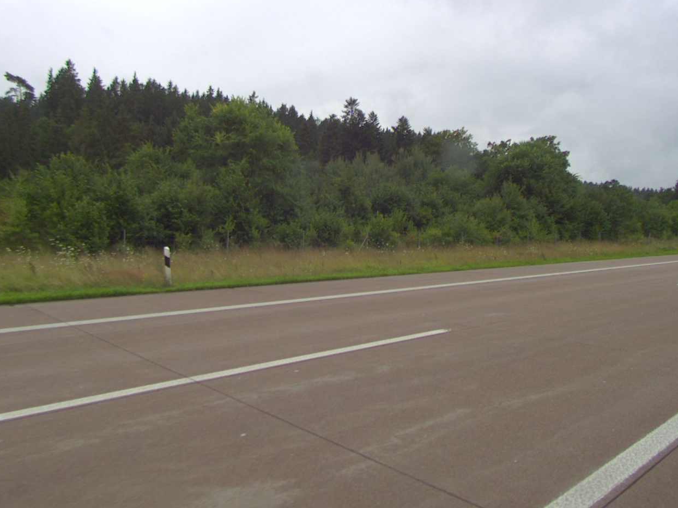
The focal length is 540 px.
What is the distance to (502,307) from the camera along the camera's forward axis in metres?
10.6

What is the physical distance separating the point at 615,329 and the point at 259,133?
28.7 m

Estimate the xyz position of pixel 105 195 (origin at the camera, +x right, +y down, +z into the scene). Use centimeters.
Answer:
(-1162, -277, 2595)

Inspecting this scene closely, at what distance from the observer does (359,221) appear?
40.3 m

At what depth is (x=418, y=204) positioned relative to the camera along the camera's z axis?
147 ft

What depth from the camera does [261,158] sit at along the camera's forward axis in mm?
35940

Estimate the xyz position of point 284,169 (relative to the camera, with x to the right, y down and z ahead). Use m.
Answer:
(-3.57, -5.34, 35.01)

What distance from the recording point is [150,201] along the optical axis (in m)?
28.1

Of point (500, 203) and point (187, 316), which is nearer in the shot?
point (187, 316)

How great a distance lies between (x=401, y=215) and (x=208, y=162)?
15.1 metres

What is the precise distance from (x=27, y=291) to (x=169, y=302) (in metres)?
3.89

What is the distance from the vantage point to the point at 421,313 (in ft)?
32.0

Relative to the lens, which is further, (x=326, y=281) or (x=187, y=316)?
(x=326, y=281)

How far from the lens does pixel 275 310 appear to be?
31.9ft

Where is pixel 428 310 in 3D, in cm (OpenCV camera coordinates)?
(161, 98, 1004)

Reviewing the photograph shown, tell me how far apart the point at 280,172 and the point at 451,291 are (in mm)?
23760

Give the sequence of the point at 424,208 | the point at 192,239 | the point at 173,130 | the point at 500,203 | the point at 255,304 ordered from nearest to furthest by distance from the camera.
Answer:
the point at 255,304 → the point at 192,239 → the point at 173,130 → the point at 424,208 → the point at 500,203

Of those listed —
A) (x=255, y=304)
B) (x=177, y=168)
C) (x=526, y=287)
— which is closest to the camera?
(x=255, y=304)

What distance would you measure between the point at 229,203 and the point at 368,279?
16486 millimetres

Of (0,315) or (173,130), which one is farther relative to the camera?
(173,130)

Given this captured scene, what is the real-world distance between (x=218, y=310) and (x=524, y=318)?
527 centimetres

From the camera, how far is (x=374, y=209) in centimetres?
4583

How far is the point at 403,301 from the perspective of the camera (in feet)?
37.5
